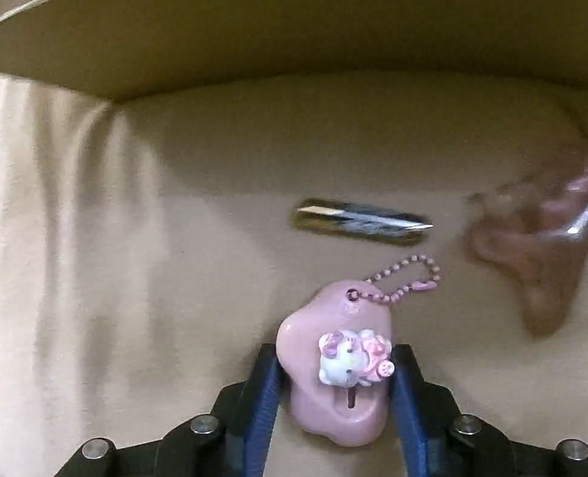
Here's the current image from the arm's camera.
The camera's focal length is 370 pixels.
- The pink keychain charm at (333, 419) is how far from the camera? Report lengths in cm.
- Somewhere near 10.3 centimetres.
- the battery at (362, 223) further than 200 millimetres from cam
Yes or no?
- No
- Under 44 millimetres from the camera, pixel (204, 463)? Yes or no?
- No
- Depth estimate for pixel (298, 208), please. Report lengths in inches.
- Somewhere near 4.9 inches.
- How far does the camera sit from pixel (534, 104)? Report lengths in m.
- It's about 0.121 metres away.
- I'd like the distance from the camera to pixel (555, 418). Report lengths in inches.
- It's roughly 4.1 inches from the lens.
